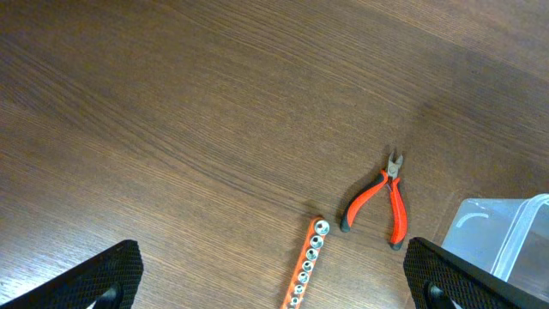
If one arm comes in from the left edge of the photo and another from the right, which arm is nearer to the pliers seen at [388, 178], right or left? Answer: right
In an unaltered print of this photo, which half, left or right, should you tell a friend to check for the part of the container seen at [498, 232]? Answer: right
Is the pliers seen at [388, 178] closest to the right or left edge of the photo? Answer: right
